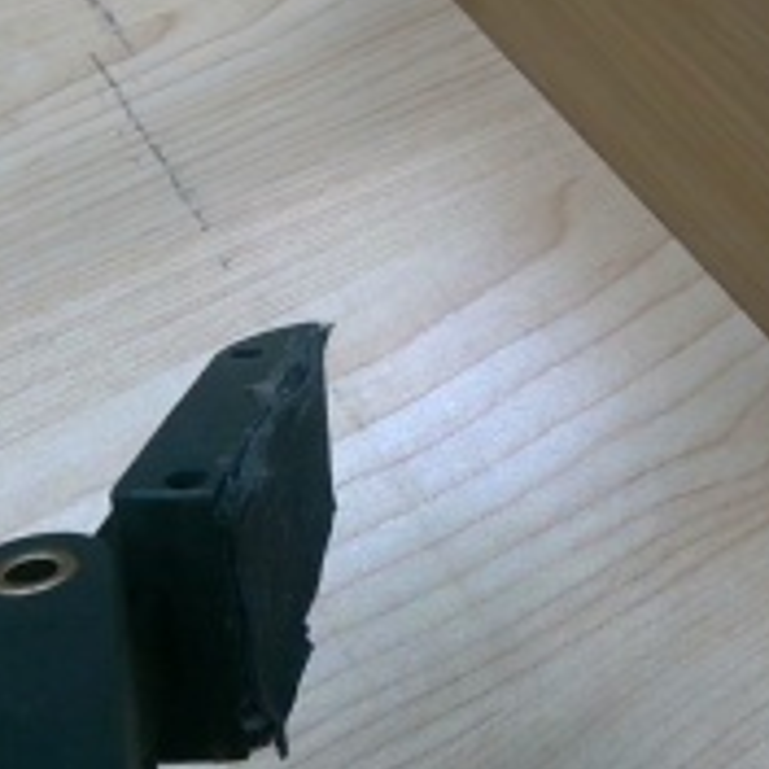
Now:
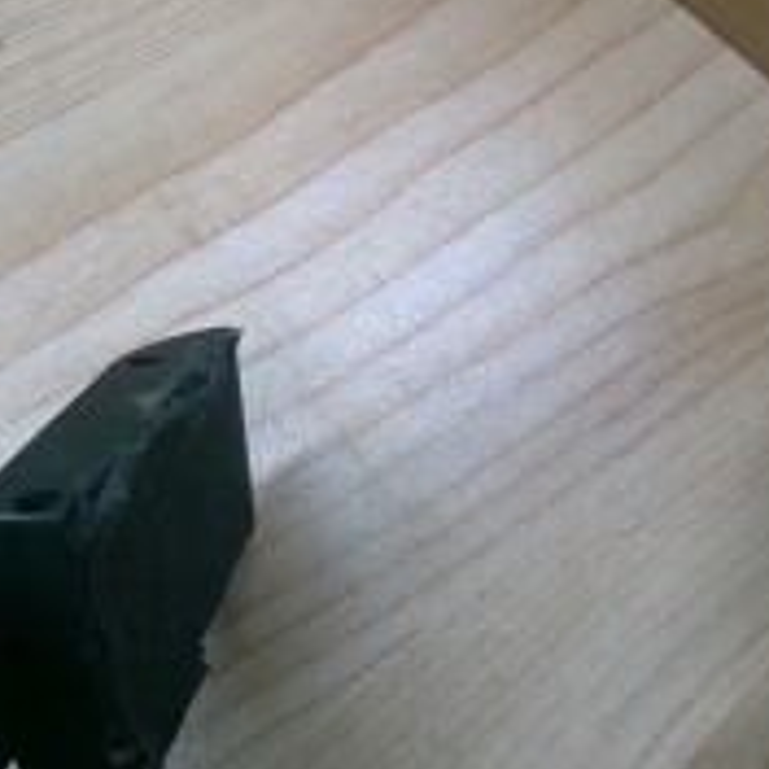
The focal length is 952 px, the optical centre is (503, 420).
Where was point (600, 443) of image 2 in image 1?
[627, 594]
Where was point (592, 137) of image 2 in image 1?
[637, 370]
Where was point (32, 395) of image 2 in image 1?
hidden
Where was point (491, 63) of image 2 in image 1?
[571, 307]
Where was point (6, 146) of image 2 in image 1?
[231, 342]
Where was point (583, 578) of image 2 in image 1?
[608, 687]
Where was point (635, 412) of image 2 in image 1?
[652, 575]
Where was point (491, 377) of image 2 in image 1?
[556, 541]
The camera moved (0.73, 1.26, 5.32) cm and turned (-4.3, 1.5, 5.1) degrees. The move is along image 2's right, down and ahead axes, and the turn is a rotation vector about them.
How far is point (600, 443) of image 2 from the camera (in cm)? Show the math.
Match in image 1: (627, 594)
Lens distortion: small
Corrected for the turn = (627, 594) rotated by (4.3, -1.5, -5.1) degrees = (612, 510)
Shift in y = 510 - 443 = 67 px
Pixels from centre = 510 - 420 = 90 px
Depth = (focal length × move down - pixels from centre × move ahead) / shift = (952 × 1.26 - 90 × 5.32) / 67 = (1199.52 - 478.8) / 67 = 720.72 / 67 = 10.8 cm
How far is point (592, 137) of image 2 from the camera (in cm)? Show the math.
Match in image 1: (637, 370)
Lens distortion: small
Corrected for the turn = (637, 370) rotated by (4.3, -1.5, -5.1) degrees = (604, 288)
Shift in y = 288 - 137 = 151 px
Pixels from centre = 288 - 420 = -132 px
Depth = (focal length × move down - pixels from centre × move ahead) / shift = (952 × 1.26 - (-132) × 5.32) / 151 = (1199.52 - (-702.24)) / 151 = 1901.76 / 151 = 12.6 cm
